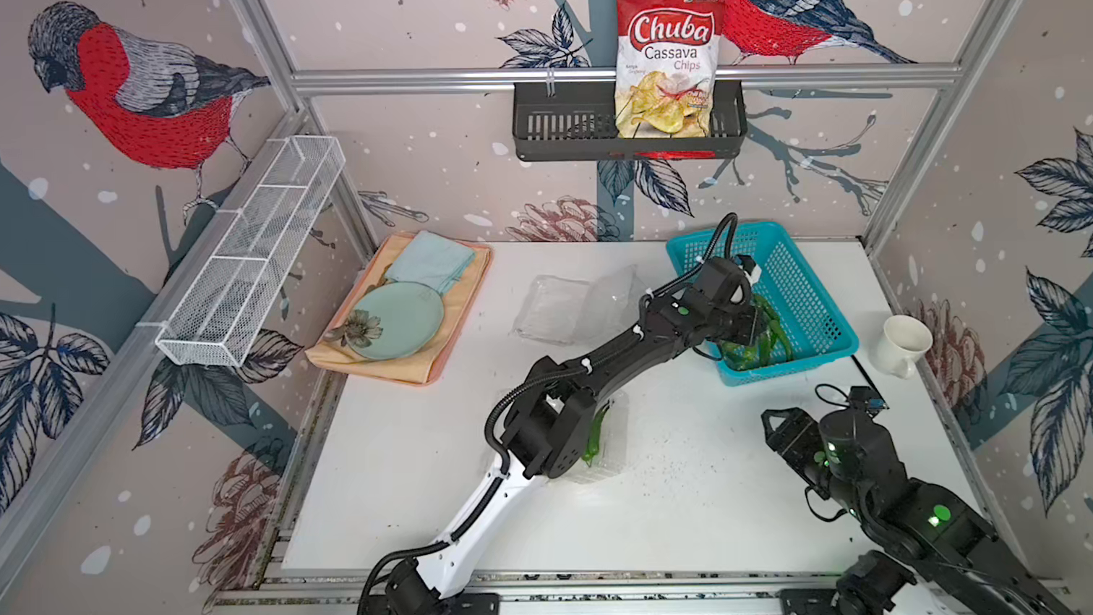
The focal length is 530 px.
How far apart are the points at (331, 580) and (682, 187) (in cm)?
97.3
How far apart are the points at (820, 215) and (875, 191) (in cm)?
12.1
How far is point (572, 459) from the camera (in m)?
0.65
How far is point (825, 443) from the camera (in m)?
0.59
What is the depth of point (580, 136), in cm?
107.0
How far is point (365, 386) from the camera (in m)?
1.01
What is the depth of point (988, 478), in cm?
91.8
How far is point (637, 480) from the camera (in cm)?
87.7
